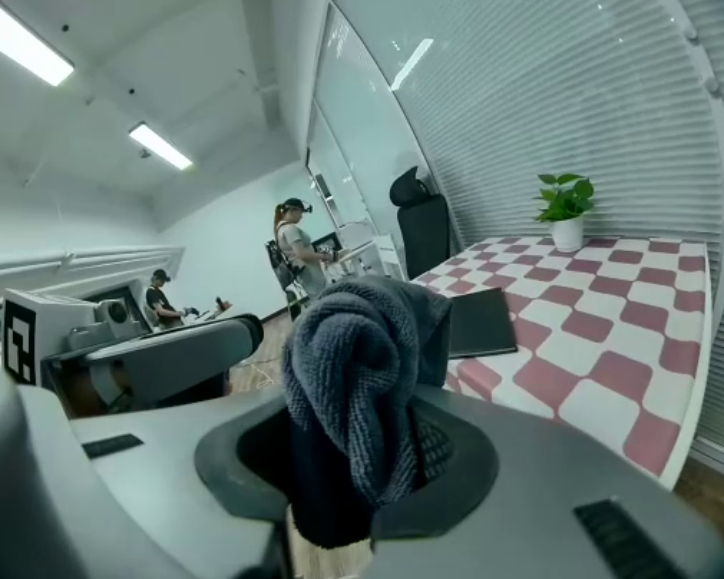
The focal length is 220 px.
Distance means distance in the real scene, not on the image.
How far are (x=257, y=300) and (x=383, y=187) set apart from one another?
316.9 centimetres

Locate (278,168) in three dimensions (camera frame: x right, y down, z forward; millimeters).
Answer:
(-1497, -2188, 3378)

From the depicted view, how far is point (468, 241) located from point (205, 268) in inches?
159.90

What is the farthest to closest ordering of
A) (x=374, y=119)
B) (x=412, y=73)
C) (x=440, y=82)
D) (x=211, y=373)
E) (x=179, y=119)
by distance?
(x=179, y=119) → (x=374, y=119) → (x=412, y=73) → (x=440, y=82) → (x=211, y=373)

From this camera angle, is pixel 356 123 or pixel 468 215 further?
pixel 356 123

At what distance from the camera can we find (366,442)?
68 mm

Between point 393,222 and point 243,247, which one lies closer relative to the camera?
point 393,222

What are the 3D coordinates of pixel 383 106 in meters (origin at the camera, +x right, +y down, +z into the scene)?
(0.143, -1.055, 1.004)

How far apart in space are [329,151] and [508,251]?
2232mm

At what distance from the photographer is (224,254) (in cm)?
338.9

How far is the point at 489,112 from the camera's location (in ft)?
1.854

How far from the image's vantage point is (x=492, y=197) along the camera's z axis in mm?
787

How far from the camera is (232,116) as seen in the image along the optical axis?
7.754 ft

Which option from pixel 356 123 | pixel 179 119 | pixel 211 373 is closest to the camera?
pixel 211 373

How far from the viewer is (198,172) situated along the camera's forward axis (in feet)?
9.638

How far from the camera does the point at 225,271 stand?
345.0 centimetres

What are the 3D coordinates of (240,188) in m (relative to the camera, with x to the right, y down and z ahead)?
(-2.172, -1.785, 3.253)

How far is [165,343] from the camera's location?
0.083 m

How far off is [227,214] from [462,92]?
391.7 cm

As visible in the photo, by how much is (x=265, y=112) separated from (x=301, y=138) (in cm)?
97.7

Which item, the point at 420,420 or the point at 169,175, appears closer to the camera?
the point at 420,420

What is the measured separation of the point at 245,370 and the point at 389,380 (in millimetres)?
2922

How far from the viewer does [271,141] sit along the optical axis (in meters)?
3.211
